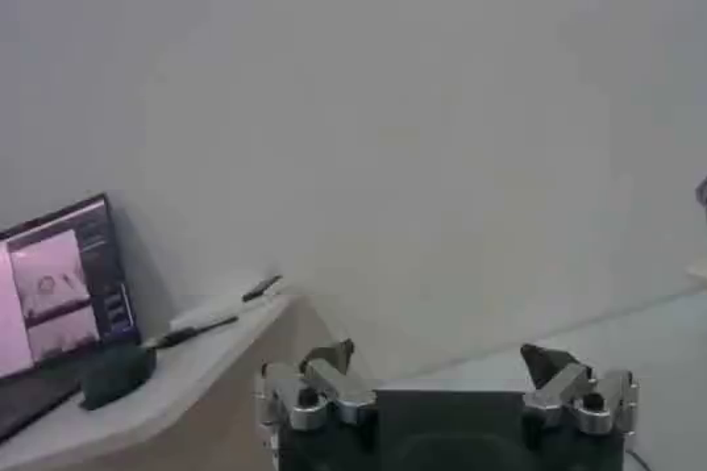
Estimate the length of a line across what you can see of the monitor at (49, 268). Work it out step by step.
Physical size ~ 22.6 cm
Opposite edges: (38, 218), (68, 353)
Apparent size = sqrt((68 - 38)**2 + (353 - 218)**2) = 138 px
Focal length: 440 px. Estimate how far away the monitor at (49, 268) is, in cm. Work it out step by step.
Depth = focal length * physical size / apparent size = 440 * 22.6 / 138 = 72.1 cm
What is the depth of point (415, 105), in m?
0.617
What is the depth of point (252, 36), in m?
0.620
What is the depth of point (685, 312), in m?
0.594
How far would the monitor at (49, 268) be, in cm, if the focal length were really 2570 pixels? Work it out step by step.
Depth = focal length * physical size / apparent size = 2570 * 22.6 / 138 = 420.9 cm
